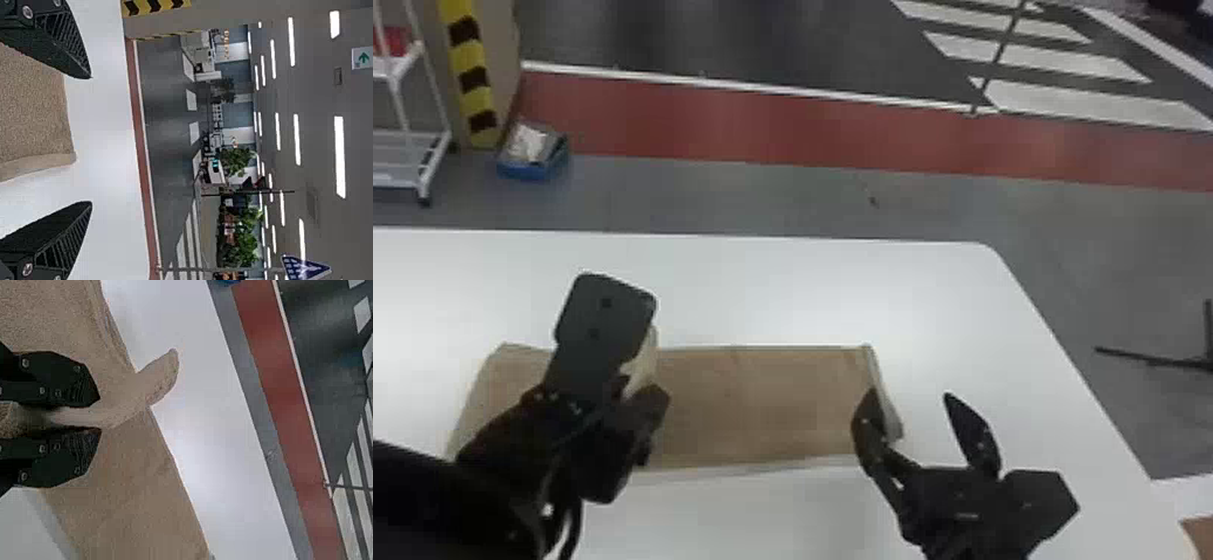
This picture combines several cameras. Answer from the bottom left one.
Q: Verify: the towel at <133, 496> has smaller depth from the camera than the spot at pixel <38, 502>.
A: nope
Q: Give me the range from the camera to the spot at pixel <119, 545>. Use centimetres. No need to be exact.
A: approximately 32 centimetres
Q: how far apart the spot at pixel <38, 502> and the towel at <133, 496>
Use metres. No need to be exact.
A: approximately 0.11 metres
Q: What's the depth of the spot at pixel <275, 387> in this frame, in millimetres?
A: approximately 2683 millimetres
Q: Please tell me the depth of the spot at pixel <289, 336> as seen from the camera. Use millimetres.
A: approximately 2865 millimetres
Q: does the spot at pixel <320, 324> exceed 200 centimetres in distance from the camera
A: yep
